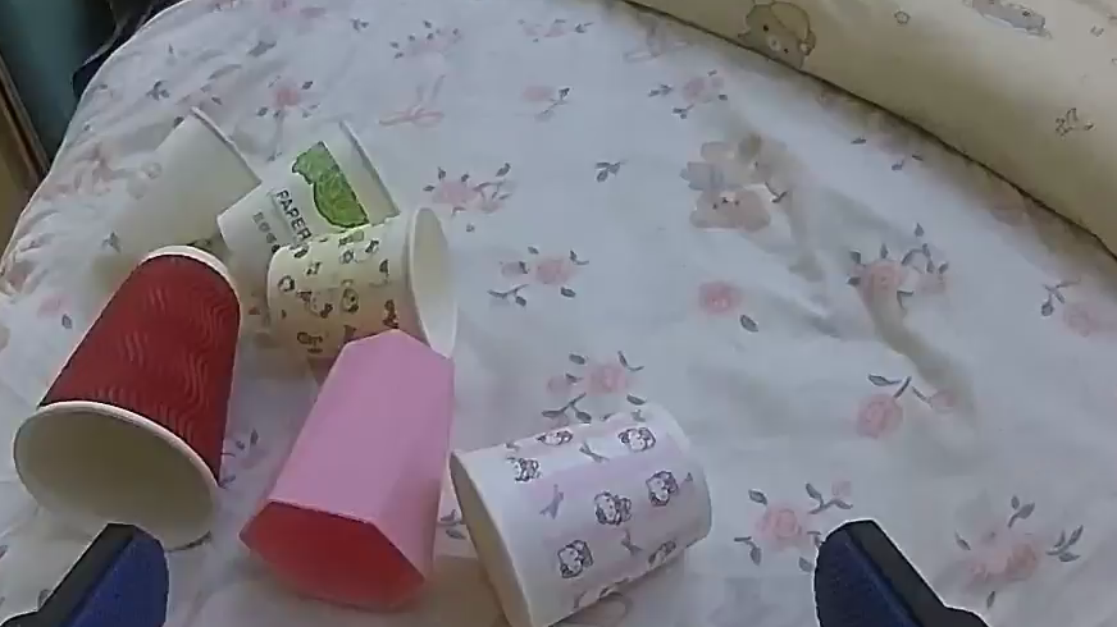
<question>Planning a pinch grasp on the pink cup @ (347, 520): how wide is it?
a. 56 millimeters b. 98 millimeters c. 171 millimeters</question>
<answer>a.</answer>
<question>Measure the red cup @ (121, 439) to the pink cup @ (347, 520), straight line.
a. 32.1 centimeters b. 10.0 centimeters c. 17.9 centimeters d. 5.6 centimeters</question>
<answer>b.</answer>
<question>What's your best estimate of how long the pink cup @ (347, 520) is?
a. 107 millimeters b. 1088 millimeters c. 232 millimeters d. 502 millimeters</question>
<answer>a.</answer>
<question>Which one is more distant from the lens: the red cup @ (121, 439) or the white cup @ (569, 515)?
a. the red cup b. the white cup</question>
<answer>a.</answer>
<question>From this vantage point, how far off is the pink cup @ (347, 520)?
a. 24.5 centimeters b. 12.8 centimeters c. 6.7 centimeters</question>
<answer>a.</answer>
